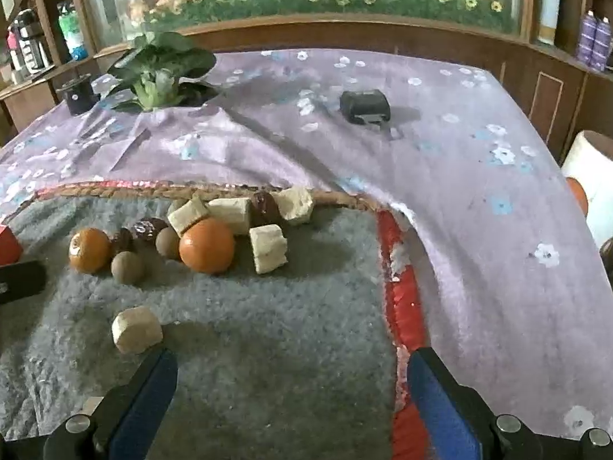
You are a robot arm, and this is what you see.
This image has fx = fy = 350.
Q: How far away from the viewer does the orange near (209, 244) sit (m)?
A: ~0.204 metres
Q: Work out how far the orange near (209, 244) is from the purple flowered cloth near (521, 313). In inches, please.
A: ~7.7 inches
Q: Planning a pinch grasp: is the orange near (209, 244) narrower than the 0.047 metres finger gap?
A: yes
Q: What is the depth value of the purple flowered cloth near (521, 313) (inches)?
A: ~6.9 inches
